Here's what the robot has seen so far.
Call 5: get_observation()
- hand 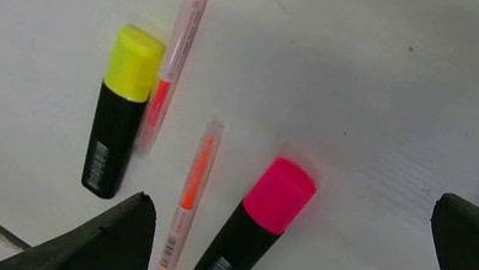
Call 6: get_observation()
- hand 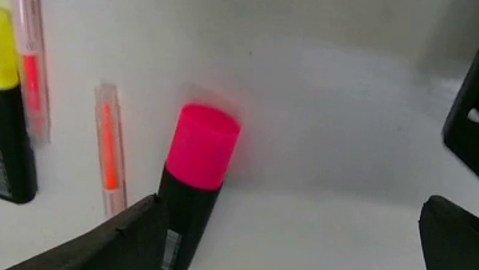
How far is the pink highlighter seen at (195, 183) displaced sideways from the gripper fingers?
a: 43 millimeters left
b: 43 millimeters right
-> a
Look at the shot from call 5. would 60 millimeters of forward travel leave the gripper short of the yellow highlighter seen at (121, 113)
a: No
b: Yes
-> b
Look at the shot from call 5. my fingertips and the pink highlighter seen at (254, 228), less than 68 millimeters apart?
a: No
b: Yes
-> a
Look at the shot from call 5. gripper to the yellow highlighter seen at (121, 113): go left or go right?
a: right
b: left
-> b
